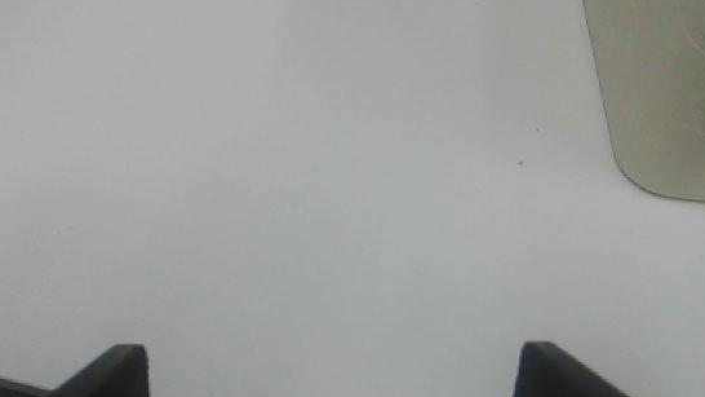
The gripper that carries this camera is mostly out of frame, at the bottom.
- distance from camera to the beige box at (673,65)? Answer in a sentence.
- The depth is 35.8 centimetres.
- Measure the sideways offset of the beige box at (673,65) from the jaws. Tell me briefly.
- Estimate: 19.4 centimetres right.
